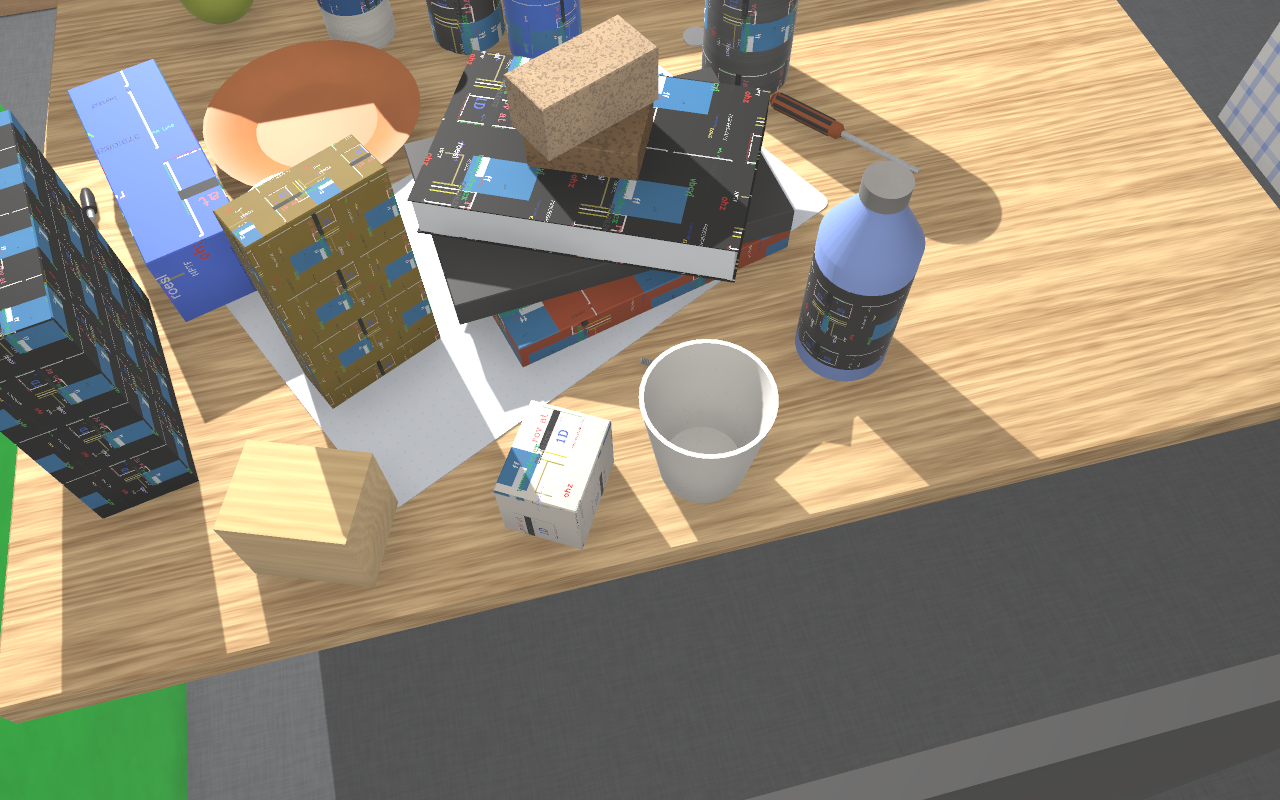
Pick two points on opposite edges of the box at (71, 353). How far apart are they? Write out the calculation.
True span ≈ 25.3 cm
Edges: (4, 111), (115, 513)
Apparent span = sqrt((115 - 4)^2 + (513 - 111)^2) = 417 px
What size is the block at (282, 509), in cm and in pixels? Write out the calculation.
True span ≈ 10.1 cm
Edges: (223, 502), (392, 522)
Apparent span = sqrt((392 - 223)^2 + (522 - 502)^2) = 170 px
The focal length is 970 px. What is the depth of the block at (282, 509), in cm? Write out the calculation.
Distance = focal length * true span / apparent span = 970 * 10.1 / 170 = 57.6 cm
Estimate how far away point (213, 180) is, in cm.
70.1
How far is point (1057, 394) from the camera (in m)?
0.683
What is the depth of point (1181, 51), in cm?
188.0
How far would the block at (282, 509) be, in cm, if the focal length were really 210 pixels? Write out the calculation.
Distance = focal length * true span / apparent span = 210 * 10.1 / 170 = 12.5 cm
